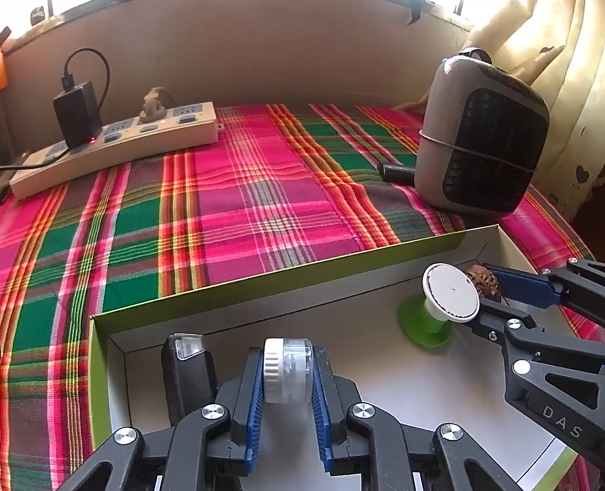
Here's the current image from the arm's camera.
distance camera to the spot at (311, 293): 138 millimeters
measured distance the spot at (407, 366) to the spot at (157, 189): 220 millimeters
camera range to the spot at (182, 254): 168 millimeters
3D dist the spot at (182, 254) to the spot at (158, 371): 76 millimeters
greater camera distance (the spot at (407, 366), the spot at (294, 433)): The spot at (407, 366)
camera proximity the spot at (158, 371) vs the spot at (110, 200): The spot at (158, 371)
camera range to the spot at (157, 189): 215 millimeters
